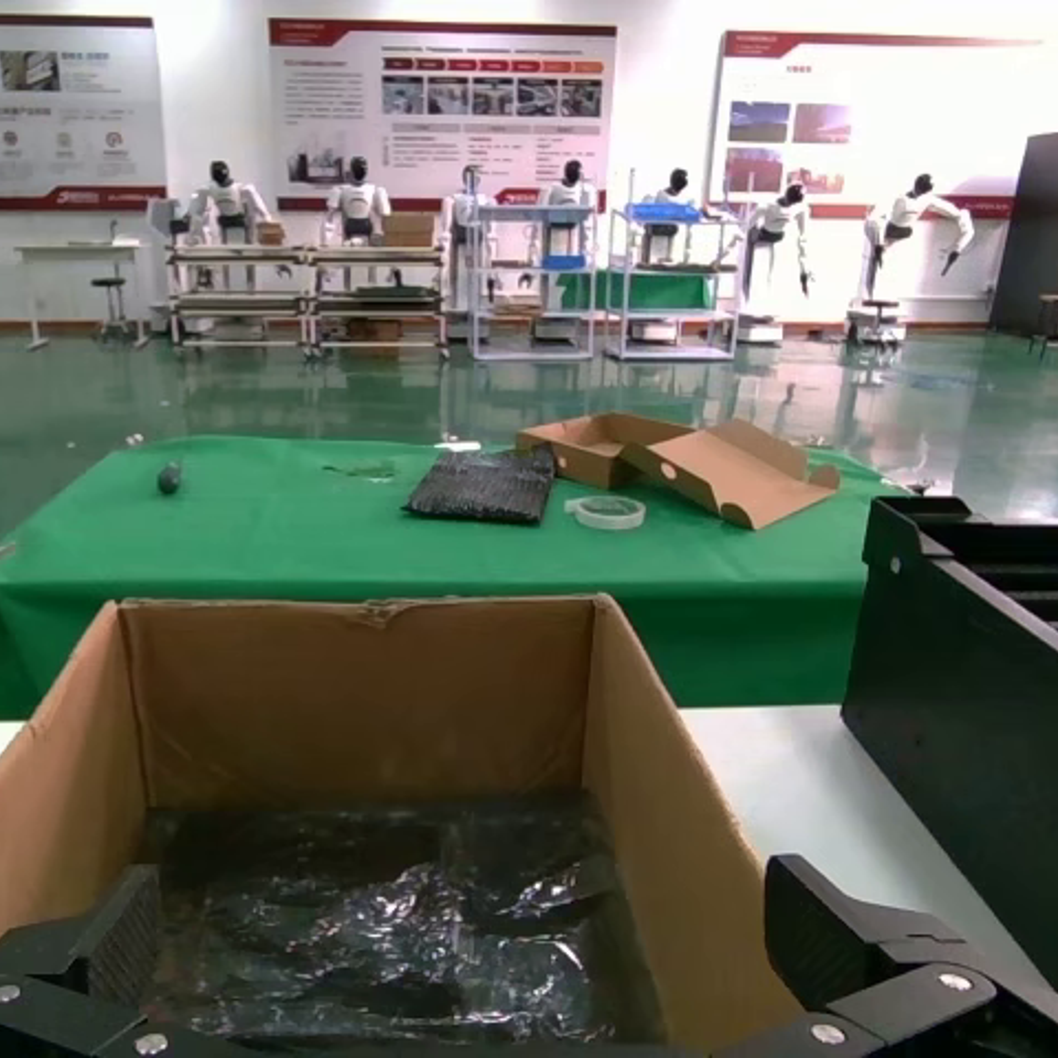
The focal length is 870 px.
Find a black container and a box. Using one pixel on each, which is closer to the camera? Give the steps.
Black container: pixel (995, 699), depth ≈ 43.6 cm
Box: pixel (739, 472), depth ≈ 117.5 cm
Depths: 43.6 < 117.5
Closer to the camera: black container
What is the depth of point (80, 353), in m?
7.148
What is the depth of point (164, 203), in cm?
739.5
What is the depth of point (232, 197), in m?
6.997
